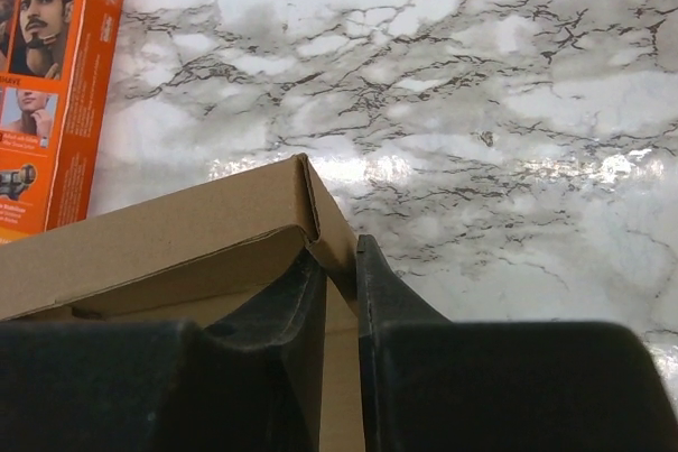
Would a gripper entering from the right border of the photo reach the partly brown cardboard box near (193, 251) sooner than one entering from the left border?
no
If the hand sits mid-frame, which side of it, right or left, has less room to spare because of the orange printed razor box near (61, 1)?
left
